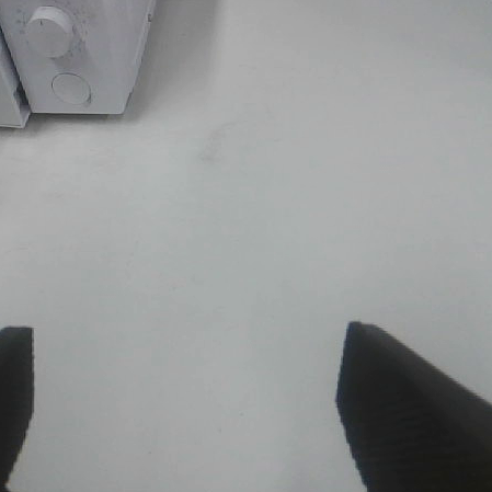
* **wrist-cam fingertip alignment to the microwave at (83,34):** Left by 3.1 inches; up by 2.2 inches
